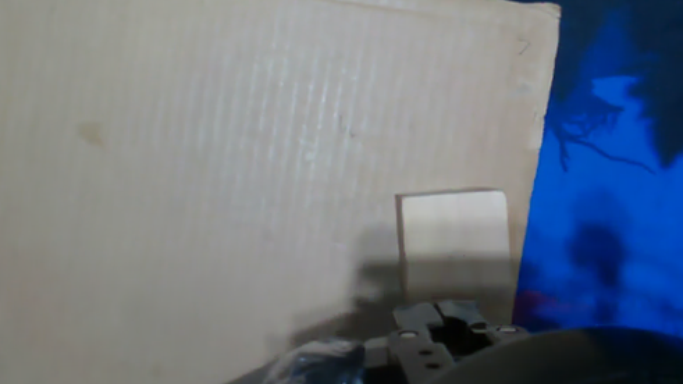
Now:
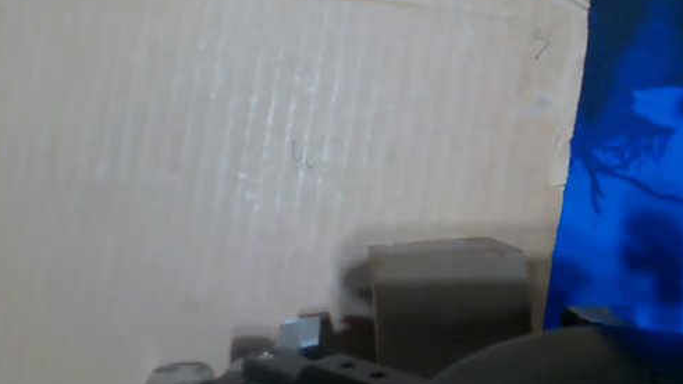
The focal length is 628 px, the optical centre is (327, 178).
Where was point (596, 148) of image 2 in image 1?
[564, 121]
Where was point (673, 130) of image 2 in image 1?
[622, 108]
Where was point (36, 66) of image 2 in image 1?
[152, 60]
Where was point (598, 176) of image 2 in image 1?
[566, 142]
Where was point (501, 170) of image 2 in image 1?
[493, 138]
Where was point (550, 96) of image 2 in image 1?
[530, 83]
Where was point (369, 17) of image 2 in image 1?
[396, 24]
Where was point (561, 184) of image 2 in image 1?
[537, 148]
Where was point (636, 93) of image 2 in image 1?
[595, 81]
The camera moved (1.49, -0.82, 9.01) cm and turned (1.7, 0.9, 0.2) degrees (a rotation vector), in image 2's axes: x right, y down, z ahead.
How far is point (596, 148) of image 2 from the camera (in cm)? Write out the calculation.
Same point in image 1: (564, 121)
Lens distortion: small
With the camera's turn undone = (564, 121) rotated by (-1.7, -0.9, -0.2) degrees = (552, 139)
Disparity in x = 552 - 596 = -44 px
Pixels from centre = 552 - 327 = 225 px
Depth = (focal length * move right - pixels from centre * move ahead) / disparity = (628 * 1.49 - 225 * 9.01) / (-44) = (935.72 - 2027.25) / (-44) = -1091.53 / (-44) = 24.8 cm
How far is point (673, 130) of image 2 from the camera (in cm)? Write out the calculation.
Same point in image 1: (622, 108)
Lens distortion: small
With the camera's turn undone = (622, 108) rotated by (-1.7, -0.9, -0.2) degrees = (609, 126)
Disparity in x = 609 - 673 = -64 px
Pixels from centre = 609 - 327 = 282 px
Depth = (focal length * move right - pixels from centre * move ahead) / disparity = (628 * 1.49 - 282 * 9.01) / (-64) = (935.72 - 2540.82) / (-64) = -1605.1 / (-64) = 25.1 cm
